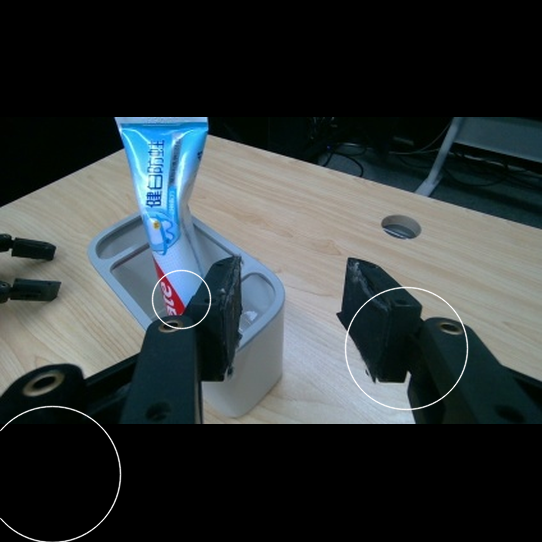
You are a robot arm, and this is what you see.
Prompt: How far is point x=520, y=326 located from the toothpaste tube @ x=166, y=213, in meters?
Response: 0.330 metres

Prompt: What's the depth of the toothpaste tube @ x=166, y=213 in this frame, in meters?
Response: 0.170 metres

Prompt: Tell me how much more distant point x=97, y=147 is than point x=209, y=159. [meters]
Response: 0.217 metres

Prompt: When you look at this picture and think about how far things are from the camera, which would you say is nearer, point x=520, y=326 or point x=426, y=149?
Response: point x=520, y=326

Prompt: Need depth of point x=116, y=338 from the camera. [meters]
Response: 0.279 metres

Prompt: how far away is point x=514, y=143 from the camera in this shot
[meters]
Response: 1.234 metres

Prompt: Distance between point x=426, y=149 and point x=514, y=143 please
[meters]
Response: 0.471 metres

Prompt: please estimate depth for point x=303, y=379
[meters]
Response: 0.243 metres

